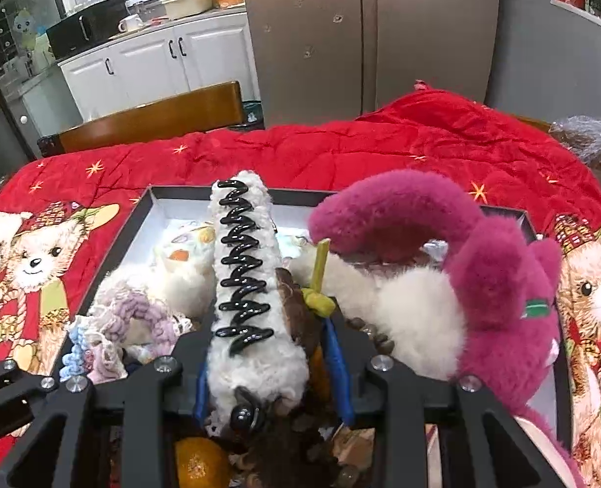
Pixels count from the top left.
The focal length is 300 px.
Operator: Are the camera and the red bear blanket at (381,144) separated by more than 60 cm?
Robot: No.
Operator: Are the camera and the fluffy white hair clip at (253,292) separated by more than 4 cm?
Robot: Yes.
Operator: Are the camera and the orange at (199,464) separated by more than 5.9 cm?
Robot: Yes.
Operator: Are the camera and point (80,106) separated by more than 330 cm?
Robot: No.
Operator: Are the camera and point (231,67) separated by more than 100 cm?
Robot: Yes.
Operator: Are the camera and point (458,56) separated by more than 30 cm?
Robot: Yes.
